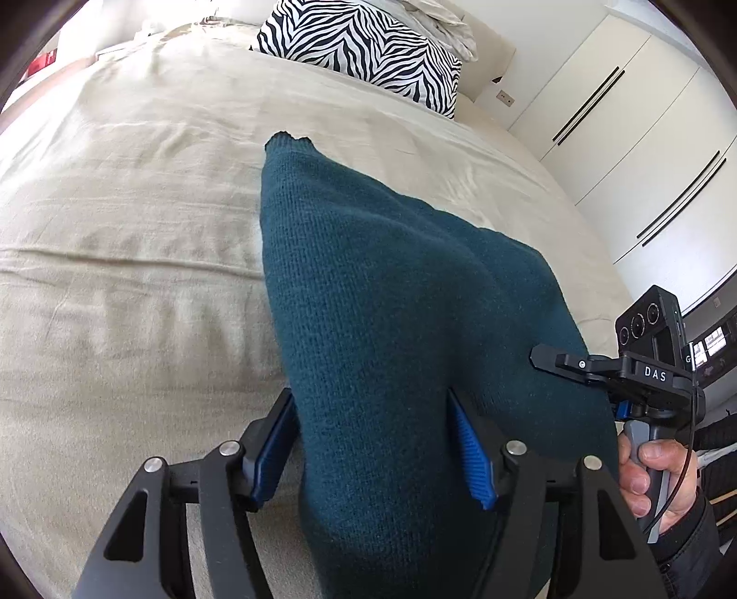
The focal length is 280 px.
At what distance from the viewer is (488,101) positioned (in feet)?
5.26

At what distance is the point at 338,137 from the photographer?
23.0 centimetres

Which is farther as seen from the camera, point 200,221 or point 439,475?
point 200,221

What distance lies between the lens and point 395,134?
0.977 ft

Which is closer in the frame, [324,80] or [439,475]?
[439,475]

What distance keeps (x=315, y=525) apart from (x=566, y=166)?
2346 millimetres

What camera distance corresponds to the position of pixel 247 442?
7.3 cm

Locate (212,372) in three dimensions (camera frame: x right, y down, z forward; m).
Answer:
(-0.062, 0.022, 0.099)

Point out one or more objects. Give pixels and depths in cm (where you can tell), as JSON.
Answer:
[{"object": "zebra-striped pillow", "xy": [363, 50]}, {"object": "dark teal knitted garment", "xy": [378, 295], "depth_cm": 10.3}, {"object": "beige bed", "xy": [129, 240]}]

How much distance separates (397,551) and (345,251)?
107mm

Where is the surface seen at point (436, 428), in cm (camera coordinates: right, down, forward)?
(2.3, 3.7, 8.7)

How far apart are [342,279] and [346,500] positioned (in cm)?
7.3

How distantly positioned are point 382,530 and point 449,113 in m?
0.87

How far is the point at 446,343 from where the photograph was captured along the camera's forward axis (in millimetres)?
116

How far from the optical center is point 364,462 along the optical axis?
0.239ft

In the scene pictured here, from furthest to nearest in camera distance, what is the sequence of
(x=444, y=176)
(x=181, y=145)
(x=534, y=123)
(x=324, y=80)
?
1. (x=534, y=123)
2. (x=324, y=80)
3. (x=444, y=176)
4. (x=181, y=145)

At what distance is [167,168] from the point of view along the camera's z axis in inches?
4.94

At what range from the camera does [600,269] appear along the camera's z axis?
51.2cm
